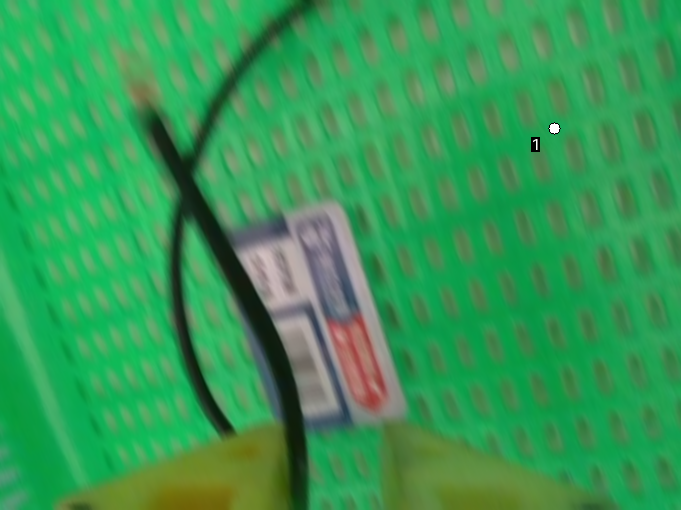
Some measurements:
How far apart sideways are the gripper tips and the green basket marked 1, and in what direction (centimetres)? Right by 4.3cm
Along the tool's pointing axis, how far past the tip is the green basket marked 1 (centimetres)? 4.0cm
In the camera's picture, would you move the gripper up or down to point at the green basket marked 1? Up
